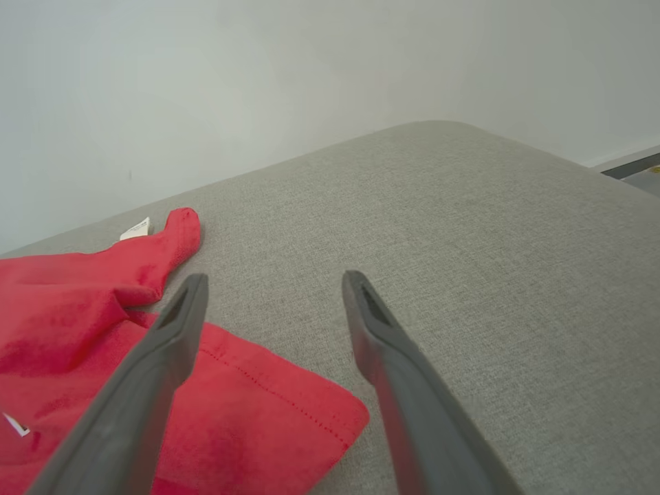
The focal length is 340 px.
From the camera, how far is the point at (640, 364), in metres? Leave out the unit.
0.152
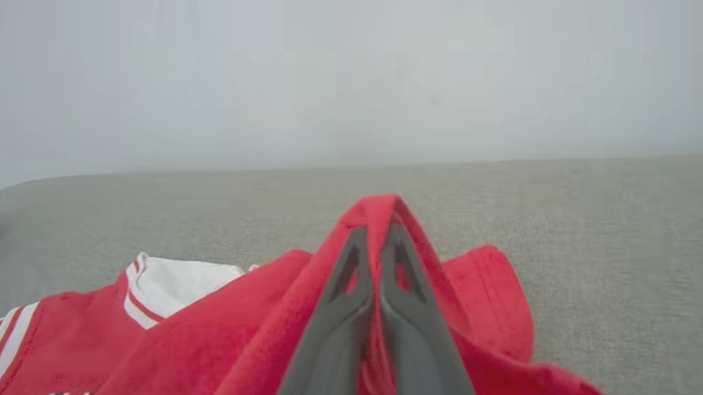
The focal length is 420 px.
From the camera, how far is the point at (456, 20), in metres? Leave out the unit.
0.436
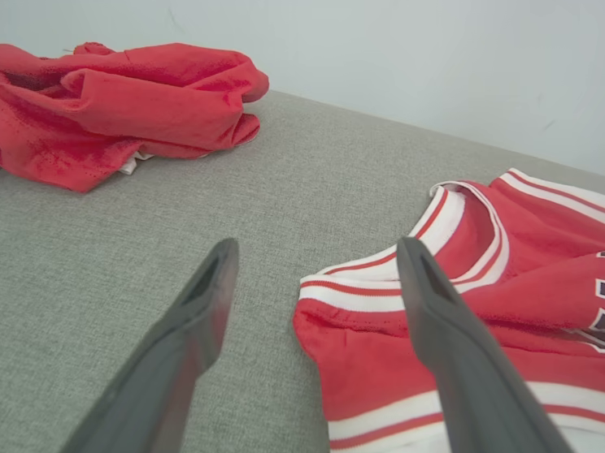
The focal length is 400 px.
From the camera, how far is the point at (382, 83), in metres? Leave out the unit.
0.597
